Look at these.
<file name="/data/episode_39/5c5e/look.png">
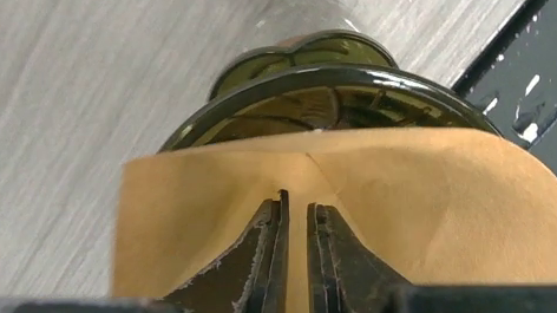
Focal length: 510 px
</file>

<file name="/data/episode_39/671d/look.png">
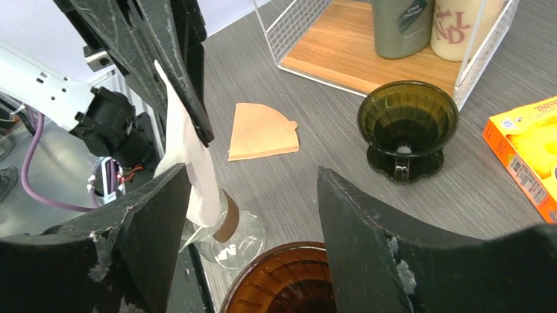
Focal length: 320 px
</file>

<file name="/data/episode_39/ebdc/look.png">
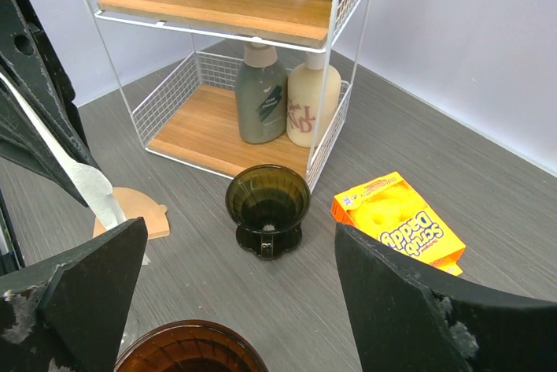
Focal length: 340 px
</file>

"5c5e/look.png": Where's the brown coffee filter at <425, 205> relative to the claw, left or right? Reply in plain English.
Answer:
Right, I think.
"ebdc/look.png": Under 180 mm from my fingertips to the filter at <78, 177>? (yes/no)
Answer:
Yes
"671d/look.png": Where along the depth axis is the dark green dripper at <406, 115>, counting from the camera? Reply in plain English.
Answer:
409 mm or so.
